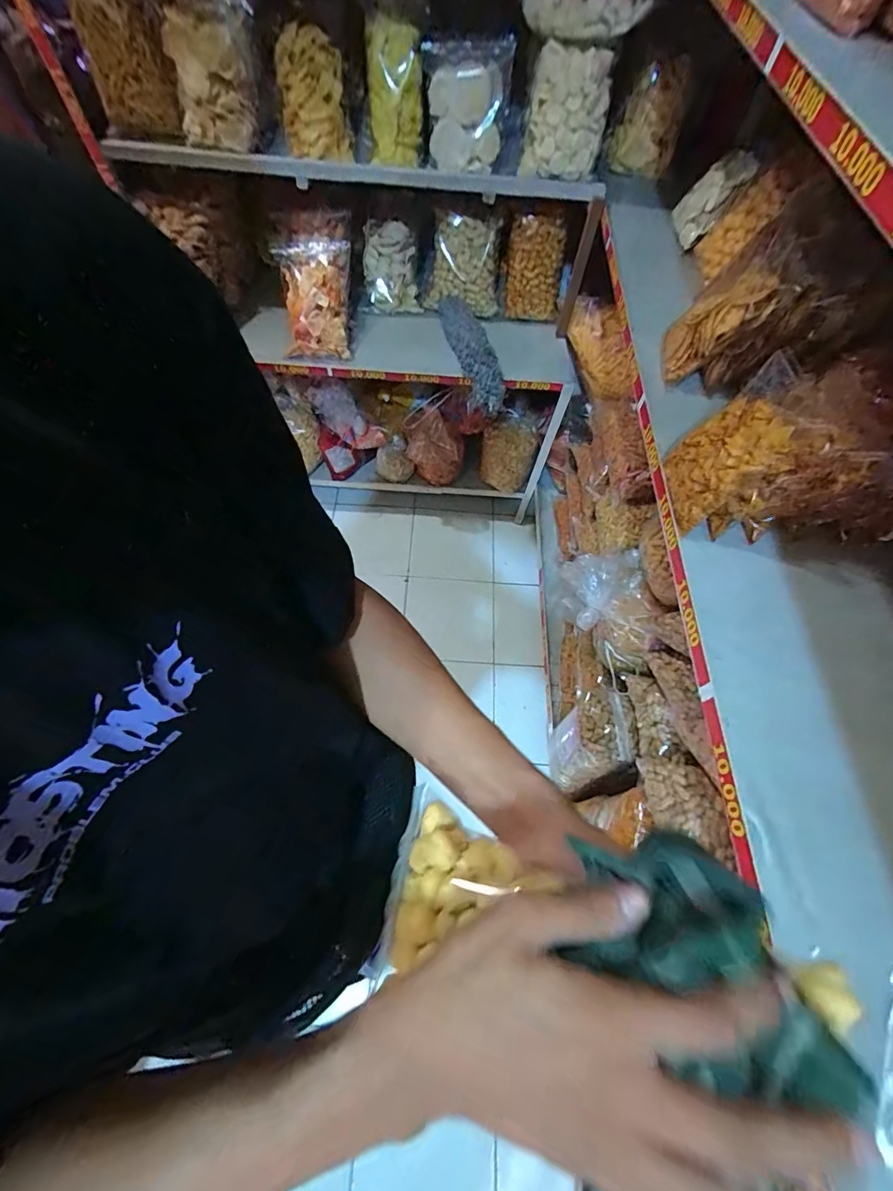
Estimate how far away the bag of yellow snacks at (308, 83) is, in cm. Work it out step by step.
Endpoints: (301, 22), (320, 161)
Actual size: about 27.5 cm
Size in pixels = sqrt((320 - 301)^2 + (161 - 22)^2) = 140 px
Focal length: about 460 px
Distance from the camera = focal length * actual size / size in pixels = 460 * 27.5 / 140 = 90.4 cm
